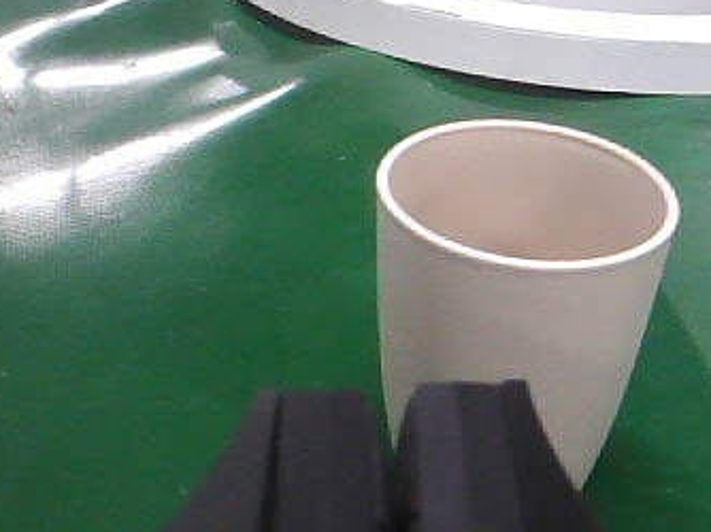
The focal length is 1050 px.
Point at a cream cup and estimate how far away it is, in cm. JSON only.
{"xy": [522, 284], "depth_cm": 24.5}
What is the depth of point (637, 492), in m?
0.320
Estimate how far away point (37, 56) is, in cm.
58.7
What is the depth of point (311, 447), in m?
0.106
